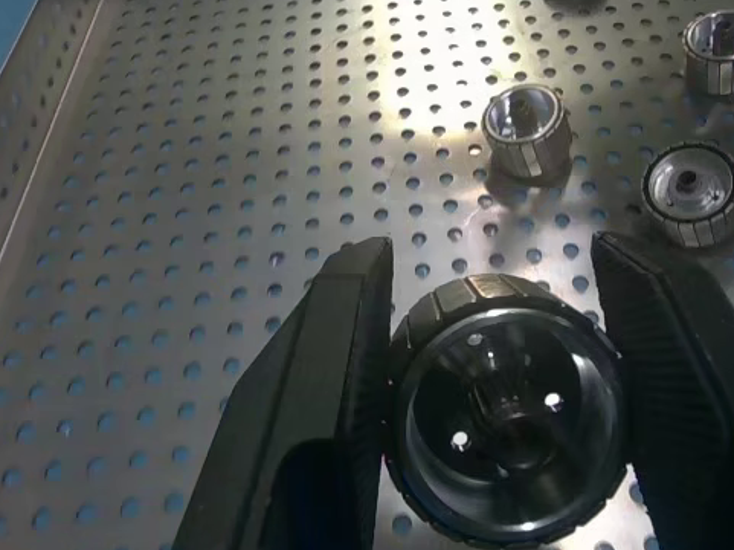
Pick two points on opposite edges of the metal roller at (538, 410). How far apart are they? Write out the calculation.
Actual span ≈ 3.3 cm
Opposite edges: (391, 410), (624, 410)
Span in pixels = 624 - 391 = 233 px
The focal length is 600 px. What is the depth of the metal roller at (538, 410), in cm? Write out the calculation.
Distance = focal length * actual span / span in pixels = 600 * 3.3 / 233 = 8.5 cm
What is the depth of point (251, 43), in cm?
34.0
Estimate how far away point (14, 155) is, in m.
0.298
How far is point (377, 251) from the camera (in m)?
0.091
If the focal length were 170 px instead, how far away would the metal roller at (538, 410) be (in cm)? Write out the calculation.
Distance = focal length * actual span / span in pixels = 170 * 3.3 / 233 = 2.4 cm
